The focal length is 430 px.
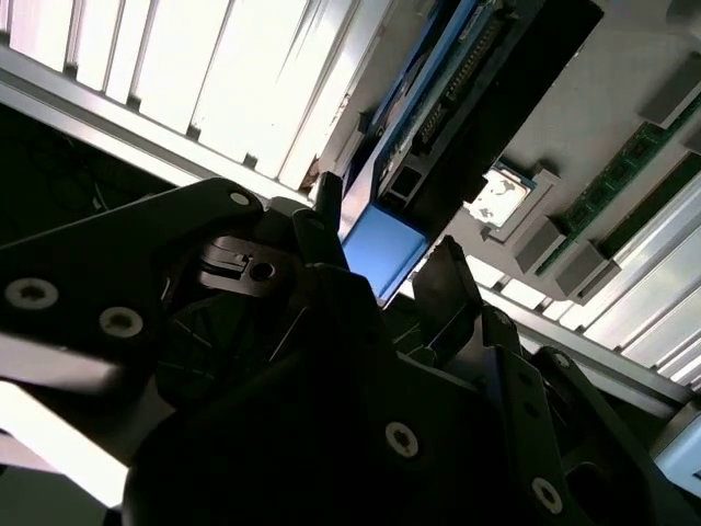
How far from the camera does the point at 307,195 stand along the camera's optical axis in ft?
0.967

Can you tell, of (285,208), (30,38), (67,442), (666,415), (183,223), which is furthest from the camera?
(666,415)

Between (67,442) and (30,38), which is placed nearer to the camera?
(67,442)

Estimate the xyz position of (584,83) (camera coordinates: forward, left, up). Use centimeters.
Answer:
(24.1, -13.2, 9.9)

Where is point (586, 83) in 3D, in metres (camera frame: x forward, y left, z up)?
(0.241, -0.133, 0.099)

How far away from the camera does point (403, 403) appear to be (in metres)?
0.071

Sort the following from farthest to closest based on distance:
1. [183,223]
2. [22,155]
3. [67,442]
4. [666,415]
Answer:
[22,155] > [666,415] > [183,223] > [67,442]

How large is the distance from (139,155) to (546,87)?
0.258m

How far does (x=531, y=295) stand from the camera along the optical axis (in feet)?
1.060

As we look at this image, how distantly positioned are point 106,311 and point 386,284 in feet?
0.278

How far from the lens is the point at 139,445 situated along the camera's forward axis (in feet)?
0.199

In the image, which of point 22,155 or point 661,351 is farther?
point 22,155

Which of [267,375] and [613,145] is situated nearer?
[267,375]

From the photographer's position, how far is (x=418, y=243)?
128 millimetres

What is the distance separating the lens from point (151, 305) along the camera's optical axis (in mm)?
69

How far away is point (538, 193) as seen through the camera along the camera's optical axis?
26.5 cm

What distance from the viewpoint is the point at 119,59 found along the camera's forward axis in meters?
0.255

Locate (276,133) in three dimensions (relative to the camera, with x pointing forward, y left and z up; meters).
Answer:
(0.273, 0.046, 0.081)

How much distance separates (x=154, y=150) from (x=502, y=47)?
245 mm

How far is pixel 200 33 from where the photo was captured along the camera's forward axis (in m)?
0.245

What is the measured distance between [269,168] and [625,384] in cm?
34.4

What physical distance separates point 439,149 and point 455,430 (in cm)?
7.2

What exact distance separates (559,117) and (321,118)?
0.140 metres
